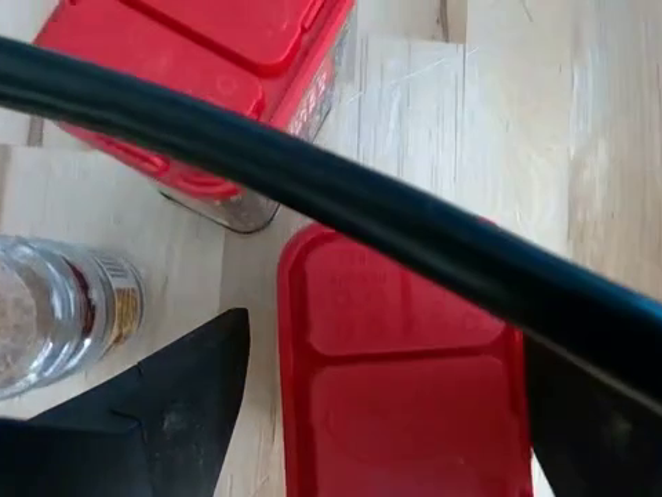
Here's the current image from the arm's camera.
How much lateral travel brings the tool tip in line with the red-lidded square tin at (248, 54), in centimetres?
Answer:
2.6 cm left.
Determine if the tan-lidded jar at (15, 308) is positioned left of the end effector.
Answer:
Yep.
